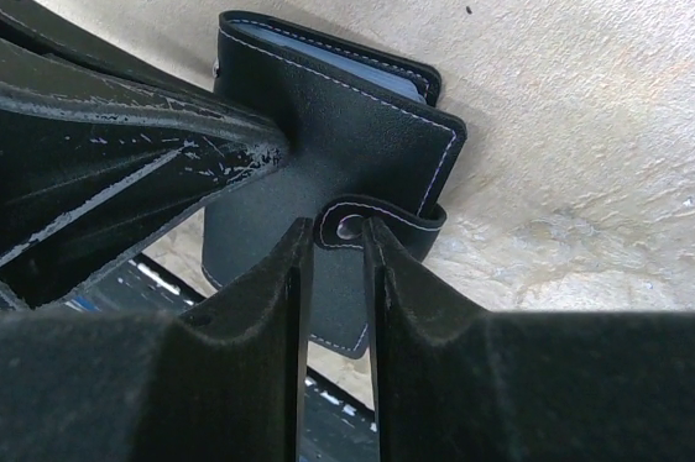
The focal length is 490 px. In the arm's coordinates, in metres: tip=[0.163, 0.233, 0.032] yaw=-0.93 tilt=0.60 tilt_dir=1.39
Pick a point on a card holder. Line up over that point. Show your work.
Card holder: at (374, 146)
Where the gripper would land: (341, 222)
Error right in the image ≈ 0.009 m
Error up in the image ≈ 0.026 m
Image right, in the arm's axes = (cos(yaw), sin(yaw)) = (cos(-0.93), sin(-0.93)) = (0.598, -0.802)
Image up, in the arm's axes = (-sin(yaw), cos(yaw)) = (0.802, 0.598)
Move = error right × image right + error up × image up = 0.009 × (0.598, -0.802) + 0.026 × (0.802, 0.598) = (0.026, 0.008) m
Goal = tip + move = (0.163, 0.233) + (0.026, 0.008) = (0.189, 0.241) m
Distance to move = √(0.026² + 0.008²) = 0.027 m
Lined up before moving (within 0.02 m)? 0.027 ≥ 0.02, so no
